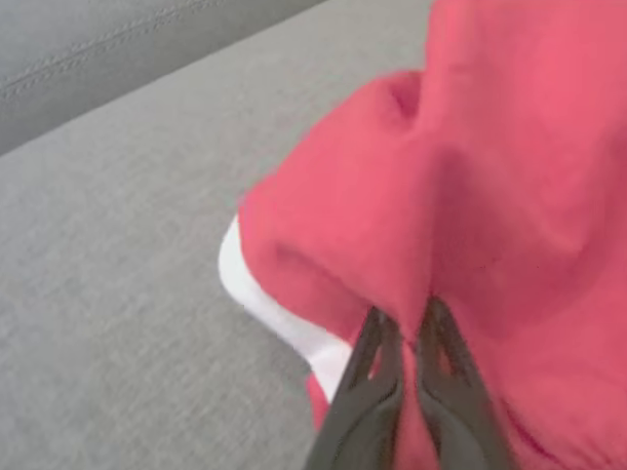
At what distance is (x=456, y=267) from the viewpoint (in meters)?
0.097

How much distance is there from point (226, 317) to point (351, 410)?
0.087 meters

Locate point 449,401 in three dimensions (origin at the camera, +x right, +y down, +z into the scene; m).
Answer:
(0.020, 0.025, 0.071)

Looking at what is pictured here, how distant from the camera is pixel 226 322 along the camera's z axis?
152 millimetres

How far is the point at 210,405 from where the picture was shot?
13.5 cm

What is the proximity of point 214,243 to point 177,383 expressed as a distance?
0.051 meters

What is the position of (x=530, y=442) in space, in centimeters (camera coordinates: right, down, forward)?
(3.9, 3.8, 8.5)

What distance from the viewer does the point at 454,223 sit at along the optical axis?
9.5cm

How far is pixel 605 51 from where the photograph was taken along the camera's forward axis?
103 mm

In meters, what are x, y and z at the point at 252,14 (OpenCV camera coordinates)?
(-0.048, -0.183, 0.446)

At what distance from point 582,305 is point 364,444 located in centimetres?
5.6

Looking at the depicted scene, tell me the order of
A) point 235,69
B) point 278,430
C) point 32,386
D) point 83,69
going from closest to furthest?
point 278,430 → point 32,386 → point 235,69 → point 83,69

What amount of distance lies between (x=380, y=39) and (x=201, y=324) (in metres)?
0.181

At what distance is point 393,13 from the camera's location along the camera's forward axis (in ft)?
0.939

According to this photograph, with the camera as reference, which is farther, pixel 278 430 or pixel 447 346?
pixel 278 430

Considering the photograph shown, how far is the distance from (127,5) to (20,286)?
11.83 inches

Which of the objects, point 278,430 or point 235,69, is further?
point 235,69

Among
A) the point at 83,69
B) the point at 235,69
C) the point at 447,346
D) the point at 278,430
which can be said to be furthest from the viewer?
the point at 83,69

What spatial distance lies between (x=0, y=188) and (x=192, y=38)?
9.36 inches

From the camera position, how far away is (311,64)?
0.256 m

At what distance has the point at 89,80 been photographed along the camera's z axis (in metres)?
0.388

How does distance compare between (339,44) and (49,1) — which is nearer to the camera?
(339,44)

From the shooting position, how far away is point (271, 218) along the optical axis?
0.110m
